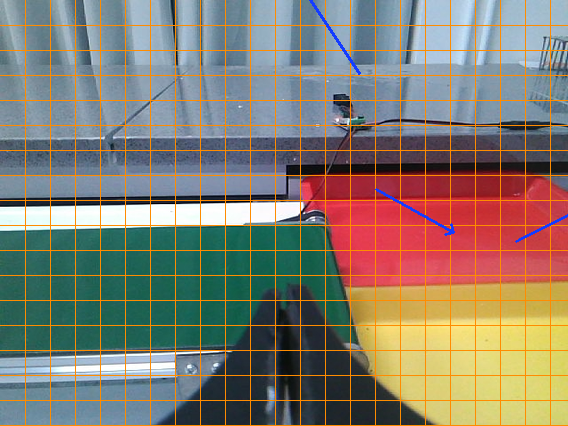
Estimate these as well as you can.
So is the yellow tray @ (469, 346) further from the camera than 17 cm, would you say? yes
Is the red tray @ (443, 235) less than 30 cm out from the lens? no
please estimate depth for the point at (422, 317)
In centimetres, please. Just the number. 36.7
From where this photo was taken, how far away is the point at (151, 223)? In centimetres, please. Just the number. 53.8
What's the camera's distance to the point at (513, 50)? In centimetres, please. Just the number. 108.9
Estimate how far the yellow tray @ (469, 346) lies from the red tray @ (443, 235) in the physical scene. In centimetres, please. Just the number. 17.9
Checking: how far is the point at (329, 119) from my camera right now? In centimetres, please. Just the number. 61.9
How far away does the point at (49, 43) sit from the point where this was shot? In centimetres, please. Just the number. 110.4
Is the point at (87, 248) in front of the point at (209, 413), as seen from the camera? no
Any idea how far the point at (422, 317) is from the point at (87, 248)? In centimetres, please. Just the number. 28.3
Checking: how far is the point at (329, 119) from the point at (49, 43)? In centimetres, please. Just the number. 86.5
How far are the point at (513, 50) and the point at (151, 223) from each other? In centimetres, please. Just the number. 100.0
